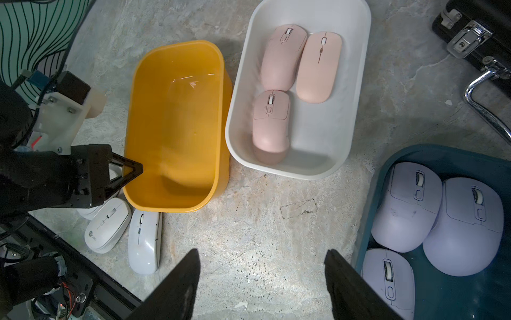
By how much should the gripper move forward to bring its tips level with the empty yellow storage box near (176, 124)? Roughly 27.4 centimeters ahead of the tips.
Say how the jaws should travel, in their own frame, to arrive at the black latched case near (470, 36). Move 26.4 centimeters to the right, 11.6 centimeters up and 20.5 centimeters forward.
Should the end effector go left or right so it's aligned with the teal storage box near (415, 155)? Right, that's it.
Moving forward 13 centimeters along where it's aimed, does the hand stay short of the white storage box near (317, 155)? yes
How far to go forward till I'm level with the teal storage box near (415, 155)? Approx. 13.2 centimeters.
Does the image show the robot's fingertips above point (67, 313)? Yes.
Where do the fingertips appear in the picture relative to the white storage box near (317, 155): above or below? The fingertips appear below the white storage box near (317, 155) in the picture.
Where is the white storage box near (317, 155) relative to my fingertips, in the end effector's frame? Measured from the fingertips in the gripper's own frame, the white storage box near (317, 155) lies 9.1 centimeters to the right, 3.4 centimeters down and 19.2 centimeters forward.
